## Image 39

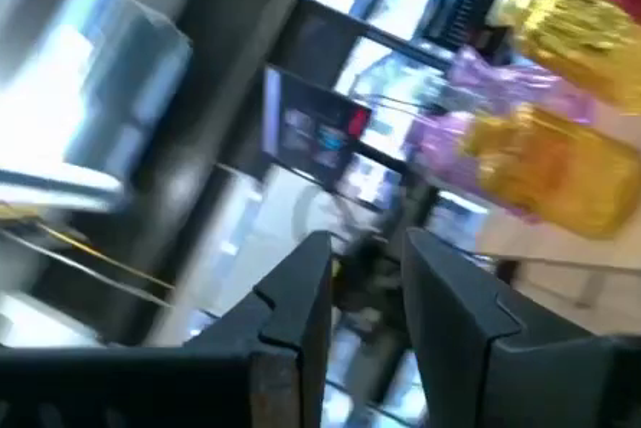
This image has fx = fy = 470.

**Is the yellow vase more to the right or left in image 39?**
right

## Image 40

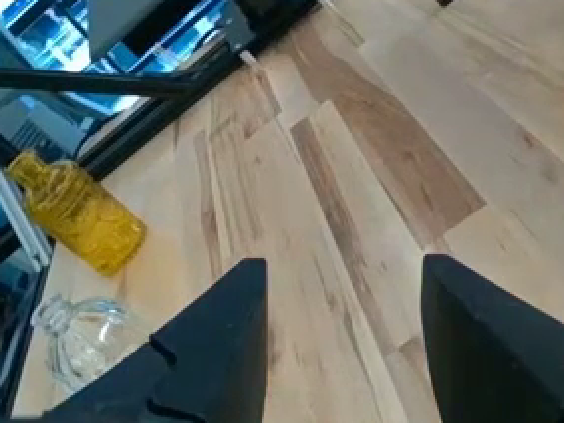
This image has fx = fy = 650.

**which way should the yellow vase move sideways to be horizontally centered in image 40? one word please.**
right

